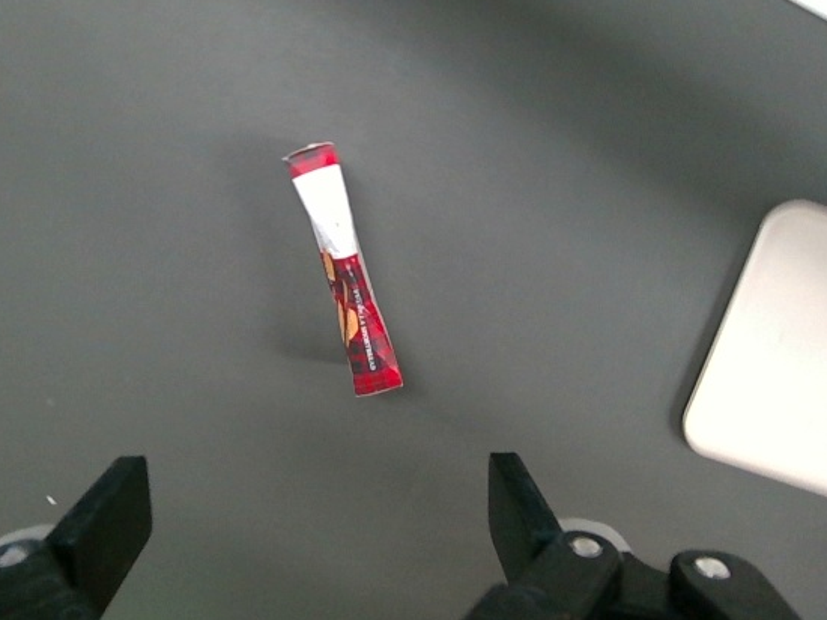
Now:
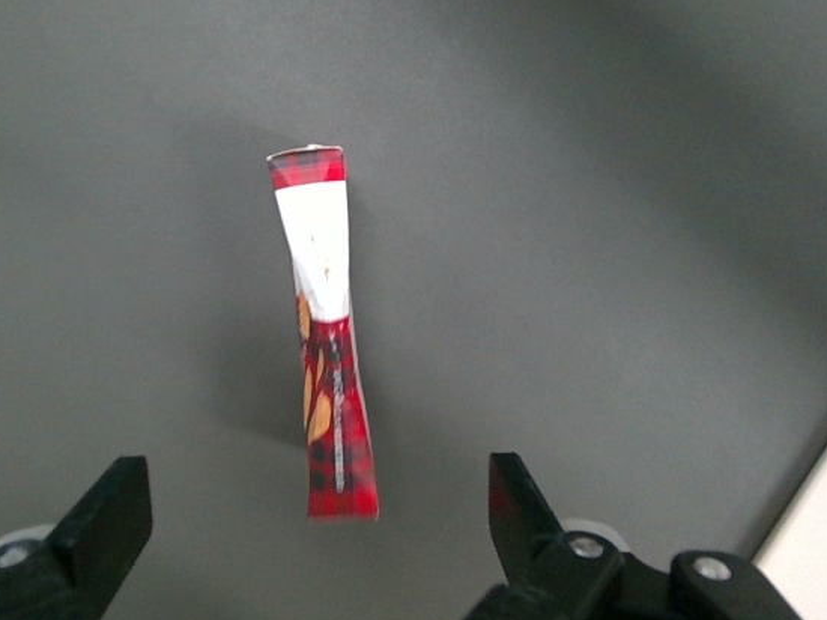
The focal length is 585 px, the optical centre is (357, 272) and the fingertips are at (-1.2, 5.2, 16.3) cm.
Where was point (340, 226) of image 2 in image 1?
[340, 193]
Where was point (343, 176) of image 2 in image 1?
[337, 161]
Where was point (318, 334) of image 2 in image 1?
[339, 270]
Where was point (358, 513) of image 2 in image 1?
[389, 385]
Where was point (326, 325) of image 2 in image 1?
[343, 261]
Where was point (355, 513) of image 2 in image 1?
[387, 386]
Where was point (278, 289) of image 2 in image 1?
[308, 252]
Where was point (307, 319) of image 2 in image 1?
[331, 266]
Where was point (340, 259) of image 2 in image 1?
[345, 215]
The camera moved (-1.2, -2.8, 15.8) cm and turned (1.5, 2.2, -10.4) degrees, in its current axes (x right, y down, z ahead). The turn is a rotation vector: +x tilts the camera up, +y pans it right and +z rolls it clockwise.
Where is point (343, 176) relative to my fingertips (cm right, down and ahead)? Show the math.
Same point in image 1: (337, 161)
Lens distortion: small
With the camera's turn undone = (337, 161) rotated by (-1.5, -2.2, 10.4) degrees = (334, 173)
Disparity in x = 334 - 343 = -9 px, too small to triangulate
Depth: about 31.8 cm
Right of the camera = (x - centre x) * depth / focal length = (343 - 357) * 31.8 / 585 = -0.8 cm
Down from the camera = (y - centre y) * depth / focal length = (176 - 272) * 31.8 / 585 = -5.2 cm
Offset = (right, down, depth) - fingertips = (-0.8, -5.2, 31.8) - (-1.2, 5.2, 16.3) = (0.4, -10.4, 15.5) cm
Would the fingertips close on that exact spot? no
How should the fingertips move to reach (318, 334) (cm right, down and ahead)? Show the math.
Same point in image 1: (339, 270)
Lens distortion: small
With the camera's turn undone = (339, 270) rotated by (-1.5, -2.2, 10.4) degrees = (316, 280)
Disparity in y = 280 - 334 = -54 px
Pixels from centre = 280 - 272 = 8 px
Depth = (focal length * move down - pixels from centre * move ahead) / disparity = (585 * (-2.8) - 8 * 15.8) / (-54) = (-1638 - 126.4) / (-54) = -1764.4 / (-54) = 32.7 cm
Right of the camera = (x - centre x) * depth / focal length = (318 - 357) * 32.7 / 585 = -2.2 cm
Down from the camera = (y - centre y) * depth / focal length = (334 - 272) * 32.7 / 585 = 3.5 cm
Offset = (right, down, depth) - fingertips = (-2.2, 3.5, 32.7) - (-1.2, 5.2, 16.3) = (-1.0, -1.7, 16.4) cm
Would the fingertips close on that exact spot? no
